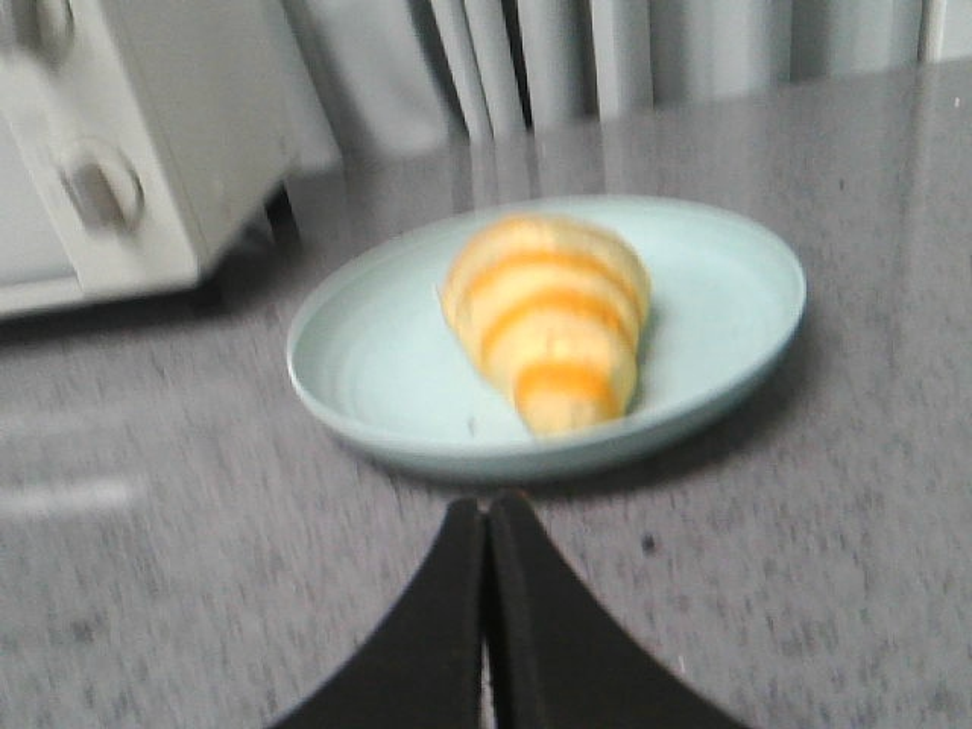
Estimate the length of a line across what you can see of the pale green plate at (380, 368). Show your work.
Actual size ≈ 18.8 cm
Edges: (293, 384), (806, 292)
Size in the image = √((806 − 293)² + (384 − 292)²) = 521 px
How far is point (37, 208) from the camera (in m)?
0.365
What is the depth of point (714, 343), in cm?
28.8
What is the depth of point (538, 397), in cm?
24.6
